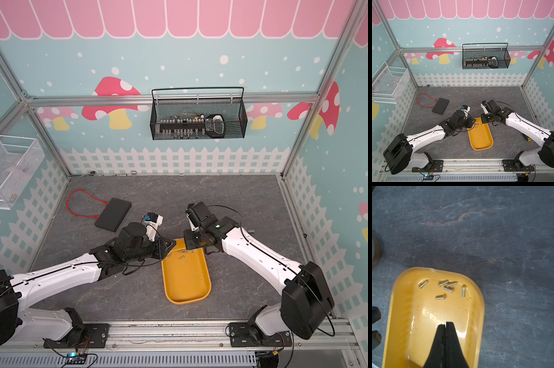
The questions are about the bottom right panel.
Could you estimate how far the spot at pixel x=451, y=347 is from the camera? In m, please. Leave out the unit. 0.07
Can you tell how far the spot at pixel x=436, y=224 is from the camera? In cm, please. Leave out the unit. 23
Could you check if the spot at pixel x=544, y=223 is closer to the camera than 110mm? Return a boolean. False
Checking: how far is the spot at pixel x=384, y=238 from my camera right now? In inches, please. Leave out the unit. 9
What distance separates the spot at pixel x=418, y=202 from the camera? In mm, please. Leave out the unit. 236
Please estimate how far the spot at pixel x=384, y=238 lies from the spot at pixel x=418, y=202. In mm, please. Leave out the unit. 125
